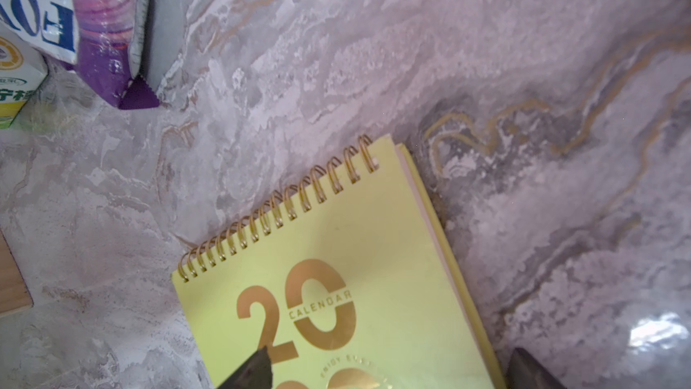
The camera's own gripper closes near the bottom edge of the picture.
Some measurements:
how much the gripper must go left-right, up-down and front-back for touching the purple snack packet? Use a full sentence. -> For the tool tip to get to the purple snack packet, move it 152 mm left, 108 mm up and 95 mm forward.
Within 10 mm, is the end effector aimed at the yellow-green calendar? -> No.
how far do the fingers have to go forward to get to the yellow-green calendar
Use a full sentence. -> To be level with the yellow-green calendar, the gripper must still advance 26 mm.
